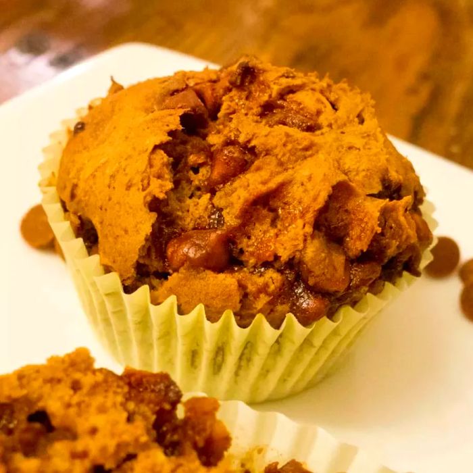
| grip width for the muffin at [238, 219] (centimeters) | 6.6 |
